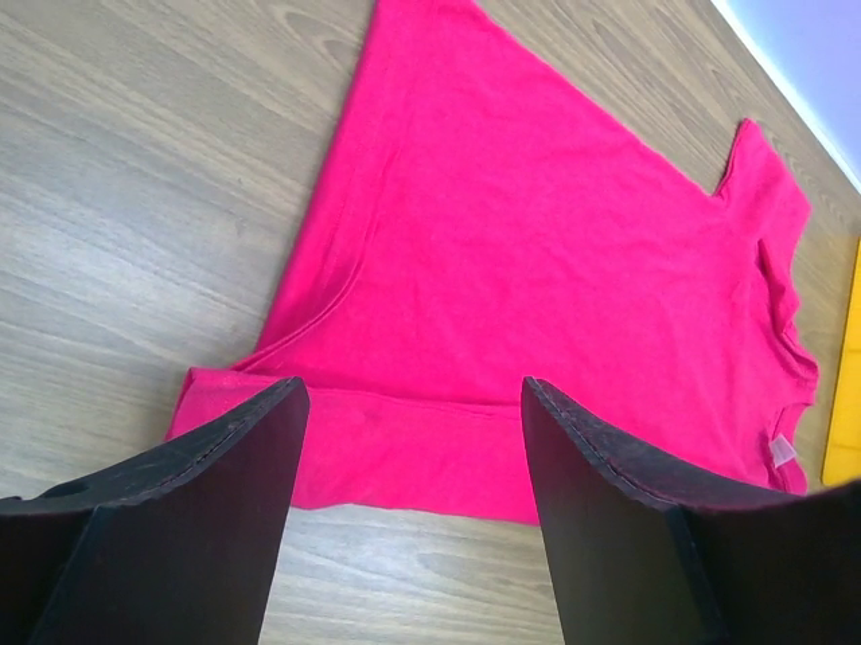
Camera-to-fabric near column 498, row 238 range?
0.383 m
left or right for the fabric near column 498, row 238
right
